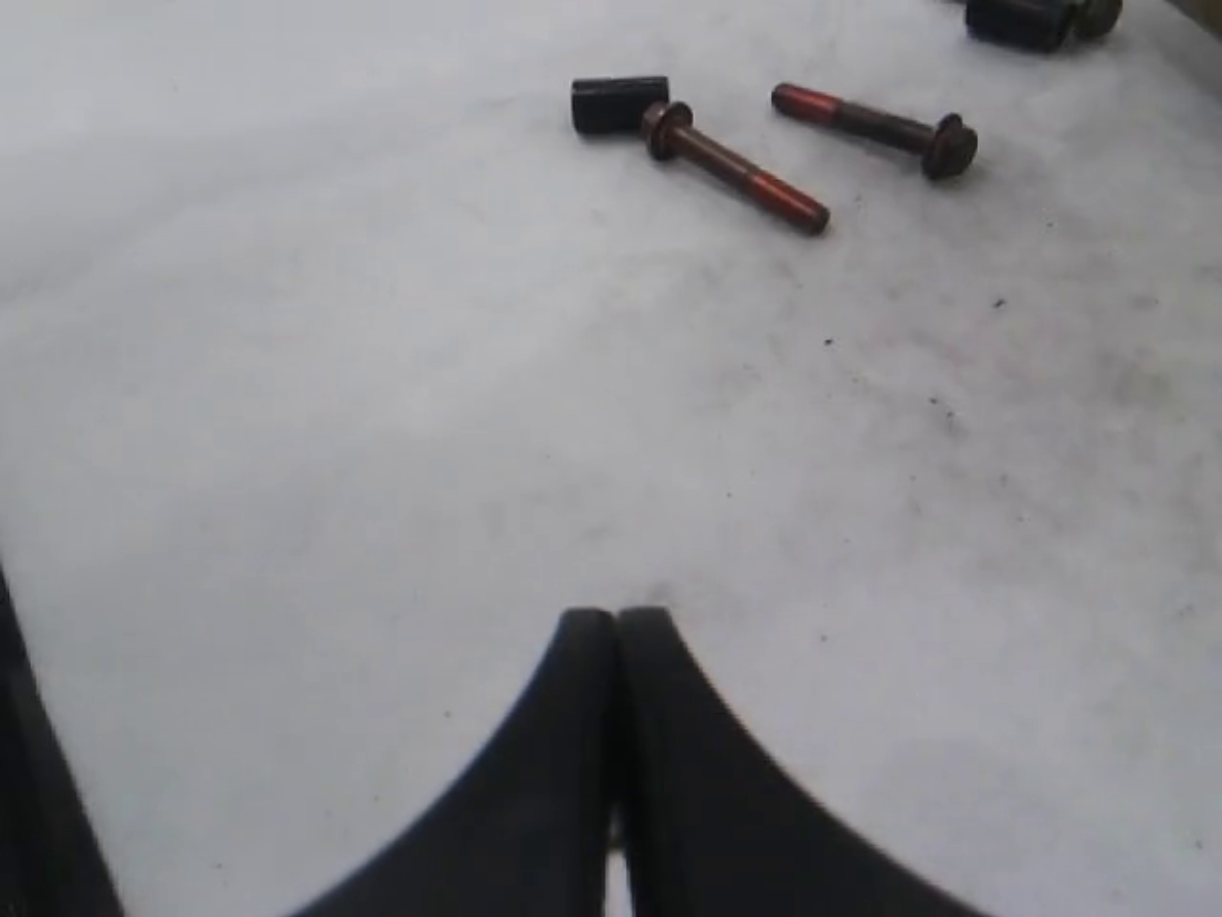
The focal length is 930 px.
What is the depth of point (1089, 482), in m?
0.229
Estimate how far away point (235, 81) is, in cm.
38.3
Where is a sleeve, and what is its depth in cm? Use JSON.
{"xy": [621, 106], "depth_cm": 32.8}
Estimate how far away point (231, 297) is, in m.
0.299
